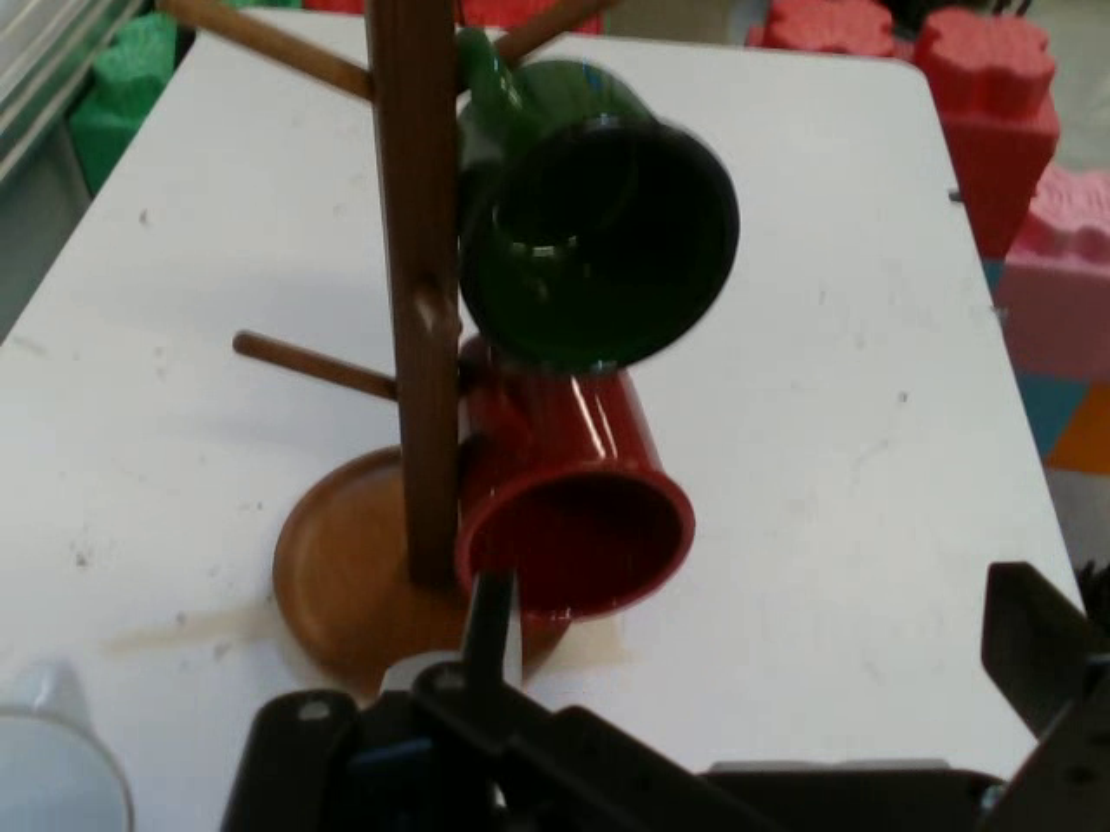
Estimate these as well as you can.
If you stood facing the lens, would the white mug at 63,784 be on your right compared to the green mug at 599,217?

Yes

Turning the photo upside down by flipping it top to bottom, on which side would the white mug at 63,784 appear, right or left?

Left

